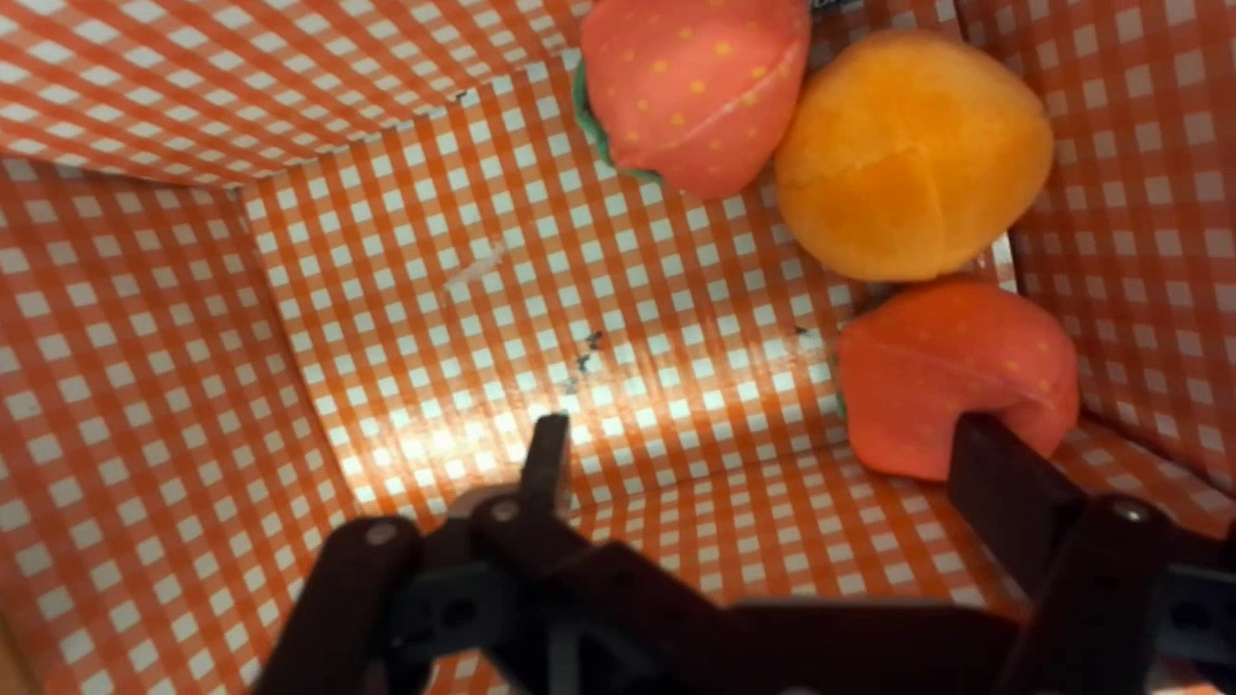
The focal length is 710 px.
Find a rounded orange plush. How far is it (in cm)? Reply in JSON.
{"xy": [912, 162], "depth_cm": 14.6}
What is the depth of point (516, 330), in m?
0.23
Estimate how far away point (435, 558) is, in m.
0.11
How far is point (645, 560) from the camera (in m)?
0.10
